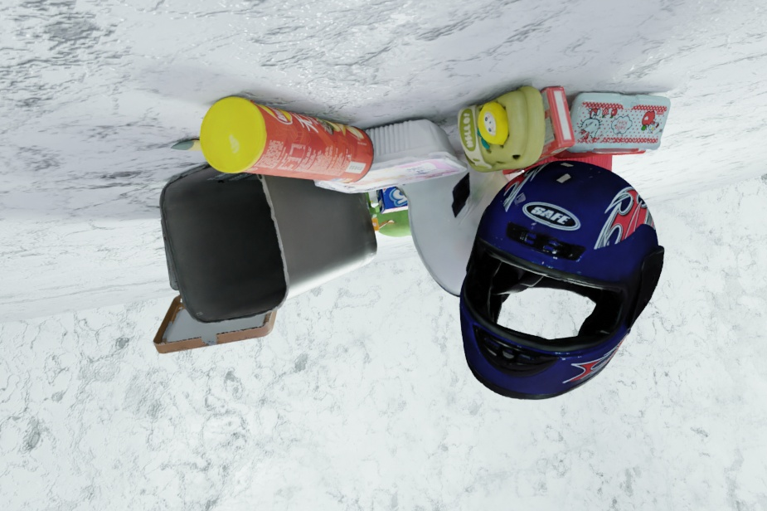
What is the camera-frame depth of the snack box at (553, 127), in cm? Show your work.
Edge pixels: (558, 86), (517, 172)
Actual size parallel to the image plane ≈ 12.4 cm
Size in pixels = √((558 - 517)² + (172 - 86)²) = 95 px
Focal length ≈ 760 px
Distance = focal length · actual size / size in pixels = 760 · 12.4 / 95 = 99.2 cm
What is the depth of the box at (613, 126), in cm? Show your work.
Edge pixels: (570, 114), (668, 117)
Actual size parallel to the image plane ≈ 13.6 cm
Size in pixels = √((668 - 570)² + (117 - 114)²) = 98 px
Distance = focal length · actual size / size in pixels = 760 · 13.6 / 98 = 105.5 cm
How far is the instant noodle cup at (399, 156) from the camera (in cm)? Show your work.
Edge pixels: (315, 183), (457, 157)
Actual size parallel to the image plane ≈ 18.4 cm
Size in pixels = √((457 - 315)² + (183 - 157)²) = 144 px
Distance = focal length · actual size / size in pixels = 760 · 18.4 / 144 = 97.1 cm
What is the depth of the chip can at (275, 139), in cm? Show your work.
Edge pixels: (200, 125), (369, 169)
Actual size parallel to the image plane ≈ 18.3 cm
Size in pixels = √((369 - 200)² + (169 - 125)²) = 175 px
Distance = focal length · actual size / size in pixels = 760 · 18.3 / 175 = 79.5 cm
